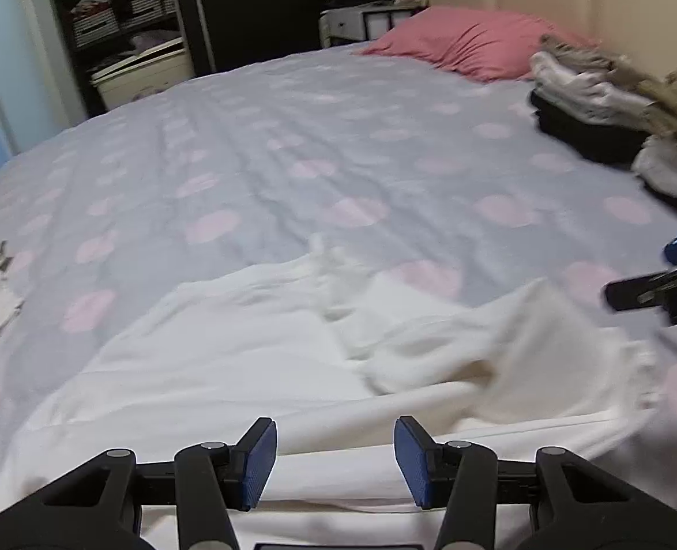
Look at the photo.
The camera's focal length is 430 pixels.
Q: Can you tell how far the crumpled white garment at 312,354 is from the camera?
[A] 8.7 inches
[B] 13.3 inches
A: B
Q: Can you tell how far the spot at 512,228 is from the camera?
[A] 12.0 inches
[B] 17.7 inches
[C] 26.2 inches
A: B
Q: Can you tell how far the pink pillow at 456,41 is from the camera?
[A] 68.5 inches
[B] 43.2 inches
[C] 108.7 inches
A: B
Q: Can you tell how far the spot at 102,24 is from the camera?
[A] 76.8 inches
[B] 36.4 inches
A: A
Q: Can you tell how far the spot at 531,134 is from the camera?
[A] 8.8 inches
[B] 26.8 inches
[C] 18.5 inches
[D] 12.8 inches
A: B
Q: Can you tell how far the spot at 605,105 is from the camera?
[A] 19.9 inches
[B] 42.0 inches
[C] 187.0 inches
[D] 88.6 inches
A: A
